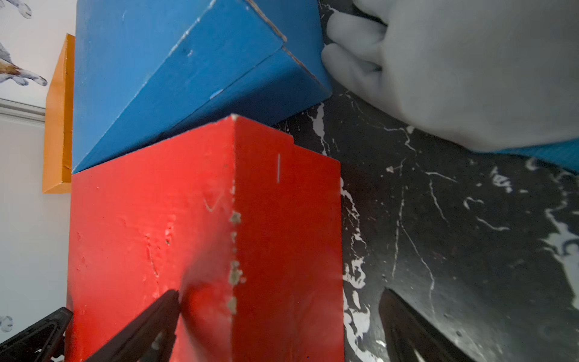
Query: Straight-line from the fingertips, is the blue shoebox at most 30cm away? Answer in JSON.
Result: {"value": true}
Query: Camera stays still; the grey glove moves. Right or left to be horizontally centred? Answer in JSON.
Result: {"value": "left"}
